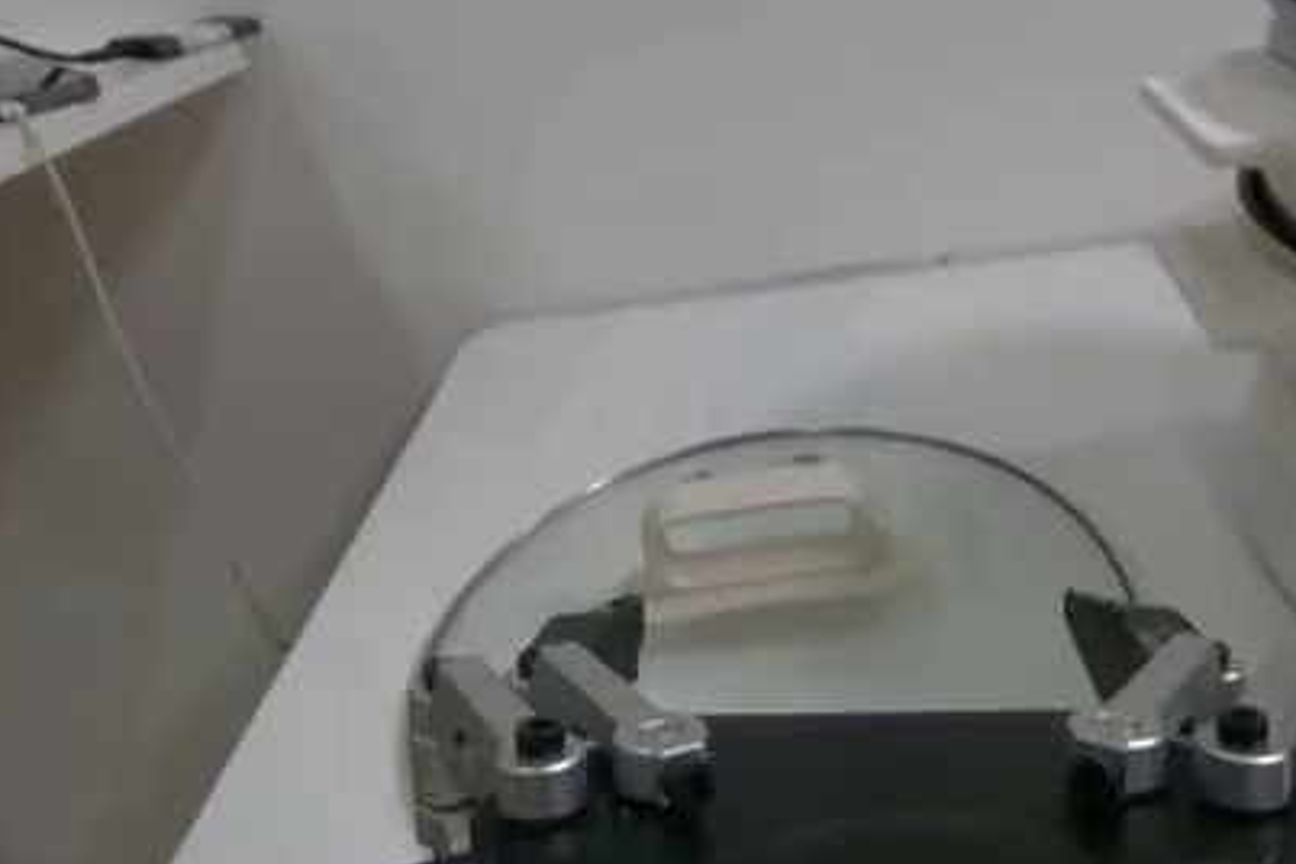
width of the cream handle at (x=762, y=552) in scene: 5.4cm
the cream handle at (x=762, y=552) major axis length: 9.2cm
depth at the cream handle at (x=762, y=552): 41.4cm
